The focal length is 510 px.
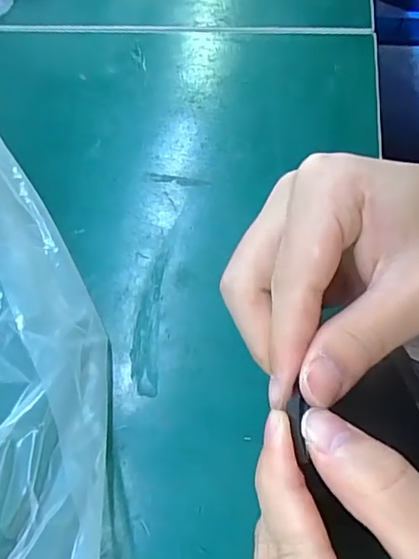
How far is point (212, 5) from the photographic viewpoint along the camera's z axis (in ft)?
1.30

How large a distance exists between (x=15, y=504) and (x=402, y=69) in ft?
2.68

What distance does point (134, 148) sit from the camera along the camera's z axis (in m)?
0.32

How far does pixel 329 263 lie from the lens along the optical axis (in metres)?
0.17

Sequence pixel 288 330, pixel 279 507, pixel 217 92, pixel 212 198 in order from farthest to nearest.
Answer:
pixel 217 92
pixel 212 198
pixel 288 330
pixel 279 507

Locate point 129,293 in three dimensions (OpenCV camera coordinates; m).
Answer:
(-0.041, 0.008, 0.268)

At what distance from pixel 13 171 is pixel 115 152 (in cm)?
6.6

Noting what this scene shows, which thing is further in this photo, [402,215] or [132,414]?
[132,414]

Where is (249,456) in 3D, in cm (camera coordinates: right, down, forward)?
(1.7, 7.4, 21.2)

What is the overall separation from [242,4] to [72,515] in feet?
1.20

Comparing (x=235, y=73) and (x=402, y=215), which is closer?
(x=402, y=215)

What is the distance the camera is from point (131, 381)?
0.24 m

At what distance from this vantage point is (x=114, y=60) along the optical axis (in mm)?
372

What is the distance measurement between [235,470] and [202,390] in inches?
1.52

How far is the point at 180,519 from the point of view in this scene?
0.21 m

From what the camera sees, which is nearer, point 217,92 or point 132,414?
point 132,414

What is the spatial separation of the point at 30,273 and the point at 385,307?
174 mm

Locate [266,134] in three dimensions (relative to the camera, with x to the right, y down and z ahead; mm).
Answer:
(36, -91, 326)

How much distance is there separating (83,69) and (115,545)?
307 millimetres

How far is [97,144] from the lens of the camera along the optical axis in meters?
0.33

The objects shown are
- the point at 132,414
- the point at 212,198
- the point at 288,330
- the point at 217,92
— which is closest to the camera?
the point at 288,330

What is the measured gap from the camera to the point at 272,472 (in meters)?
0.14

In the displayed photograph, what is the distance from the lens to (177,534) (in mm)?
205
